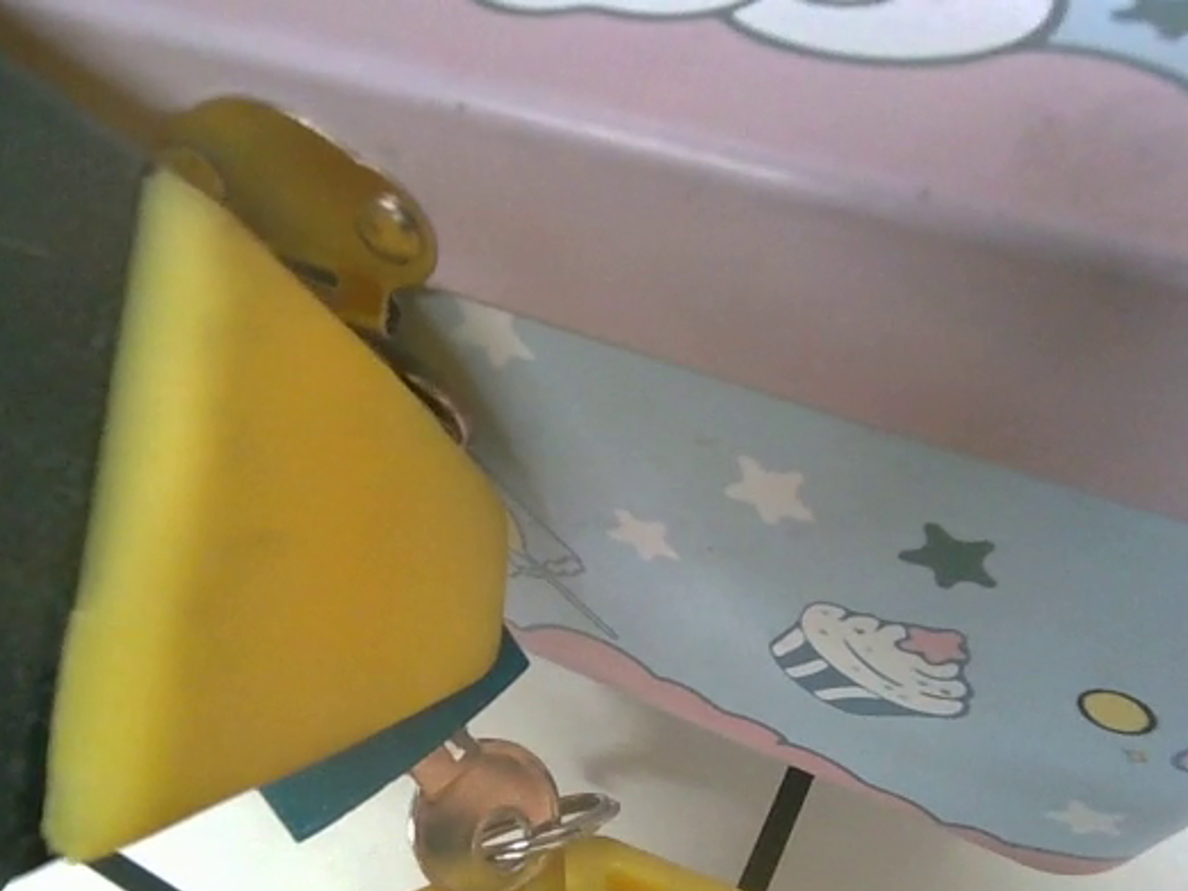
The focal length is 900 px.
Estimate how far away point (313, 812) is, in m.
0.069
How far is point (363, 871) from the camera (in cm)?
13.1
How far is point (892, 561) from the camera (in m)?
0.067
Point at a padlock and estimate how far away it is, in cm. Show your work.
Pixel: (375, 769)
Endpoints: (279, 818), (526, 663)
Size in pixels = sqrt((526 - 279)**2 + (818 - 663)**2) = 292 px
True size ~ 2.4 cm
Distance = focal length * true size / size in pixels = 900 * 2.4 / 292 = 7.4 cm
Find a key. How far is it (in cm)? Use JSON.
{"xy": [486, 826], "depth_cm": 8.0}
